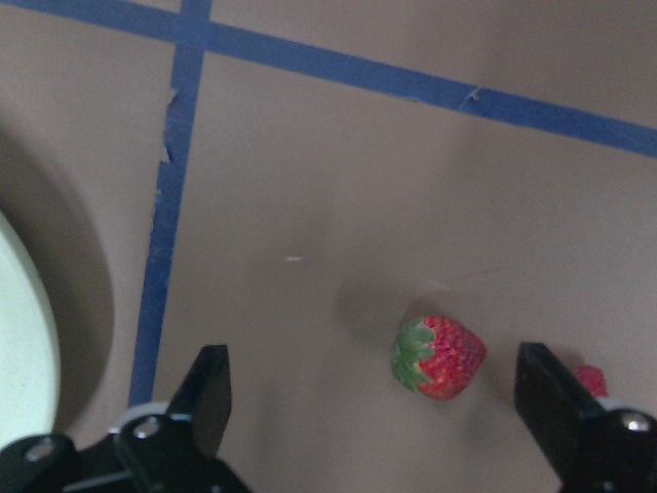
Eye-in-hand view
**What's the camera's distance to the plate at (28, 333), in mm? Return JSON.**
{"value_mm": 176}

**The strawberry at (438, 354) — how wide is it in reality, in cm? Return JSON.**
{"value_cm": 3.1}

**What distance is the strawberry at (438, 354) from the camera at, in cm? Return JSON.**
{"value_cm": 17.4}

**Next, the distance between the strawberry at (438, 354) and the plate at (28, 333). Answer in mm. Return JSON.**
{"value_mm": 151}

